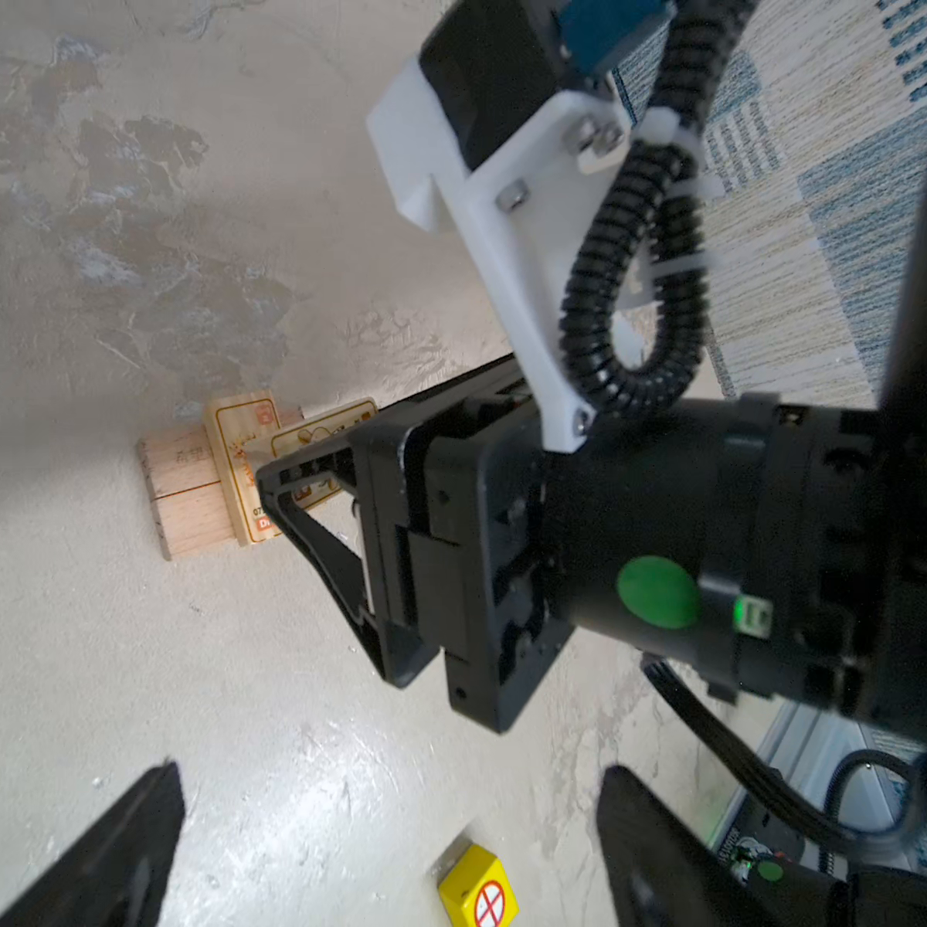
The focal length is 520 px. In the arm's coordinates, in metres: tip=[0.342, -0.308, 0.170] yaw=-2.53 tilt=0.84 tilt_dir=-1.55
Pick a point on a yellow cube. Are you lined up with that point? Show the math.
Yellow cube: pixel (477, 887)
Going straight down, the gripper lands at: (192, 641)
Gap right in the image ≈ 0.137 m
Gap up in the image ≈ -0.117 m
Image right, in the arm's axes = (cos(yaw), sin(yaw)) = (cos(-2.53), sin(-2.53)) = (-0.819, -0.574)
Image up, in the arm's axes = (-sin(yaw), cos(yaw)) = (0.574, -0.819)
Move = gap right × image right + gap up × image up = 0.137 × (-0.819, -0.574) + (-0.117) × (0.574, -0.819) = (-0.179, 0.017) m
New position = tip + move = (0.342, -0.308) + (-0.179, 0.017) = (0.163, -0.291) m
Length of the move = √((-0.179)² + 0.017²) = 0.180 m
Lined up (within 0.02 m)? 0.180 ≥ 0.02, so no
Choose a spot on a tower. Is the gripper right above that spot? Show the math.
Tower: pixel (193, 489)
Going straight down, the gripper lands at: (192, 641)
Gap right in the image ≈ -0.006 m
Gap up in the image ≈ 0.060 m
Image right, in the arm's axes = (cos(yaw), sin(yaw)) = (cos(-2.53), sin(-2.53)) = (-0.819, -0.574)
Image up, in the arm's axes = (-sin(yaw), cos(yaw)) = (0.574, -0.819)
Move = gap right × image right + gap up × image up = -0.006 × (-0.819, -0.574) + 0.060 × (0.574, -0.819) = (0.039, -0.046) m
New position = tip + move = (0.342, -0.308) + (0.039, -0.046) = (0.381, -0.354) m
Length of the move = √(0.039² + (-0.046)²) = 0.060 m
Lined up (within 0.02 m)? 0.060 ≥ 0.02, so no
